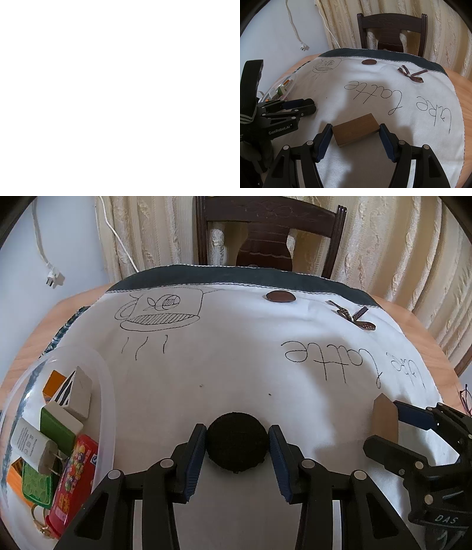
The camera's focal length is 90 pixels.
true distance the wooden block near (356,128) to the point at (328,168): 7.2 cm
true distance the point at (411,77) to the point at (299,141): 28.3 cm
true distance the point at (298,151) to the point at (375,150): 9.4 cm
